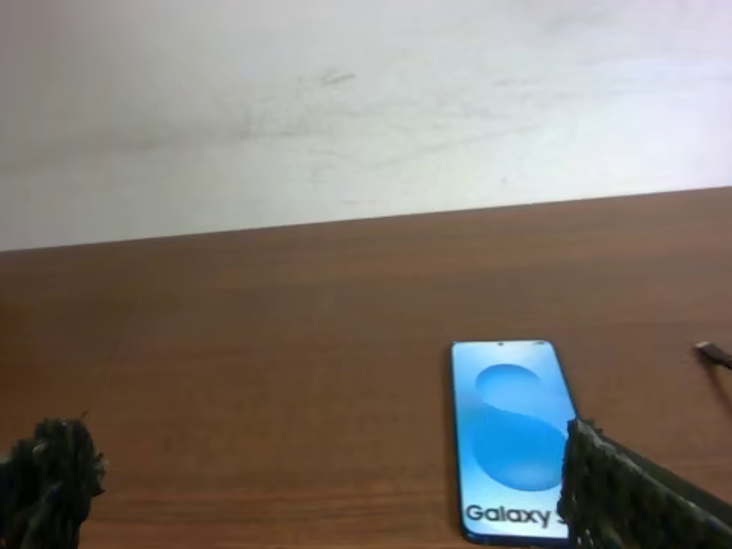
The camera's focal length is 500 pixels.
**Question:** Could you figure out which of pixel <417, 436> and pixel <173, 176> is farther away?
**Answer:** pixel <173, 176>

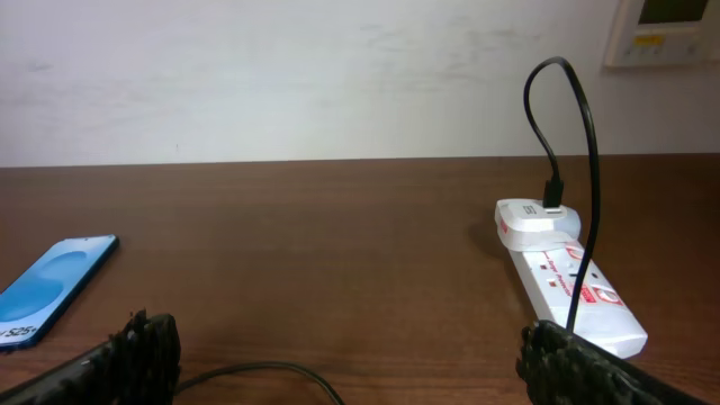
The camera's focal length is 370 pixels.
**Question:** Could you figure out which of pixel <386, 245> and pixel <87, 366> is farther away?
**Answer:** pixel <386, 245>

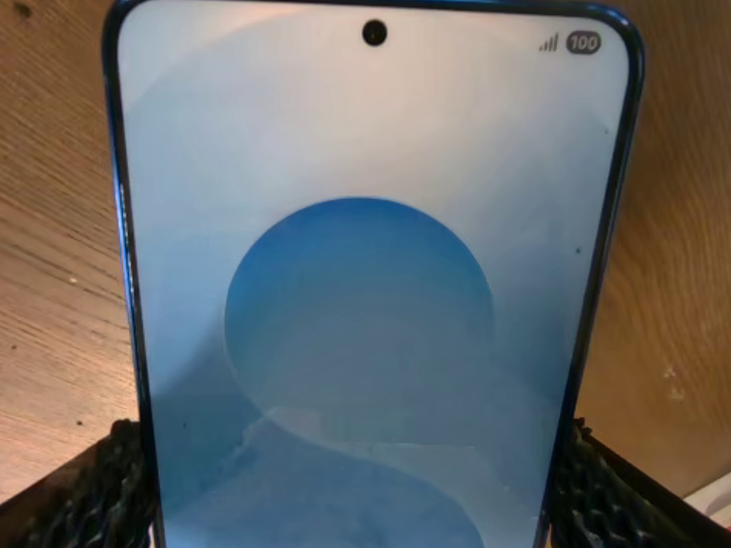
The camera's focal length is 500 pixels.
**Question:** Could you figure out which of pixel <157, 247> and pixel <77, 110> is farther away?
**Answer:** pixel <77, 110>

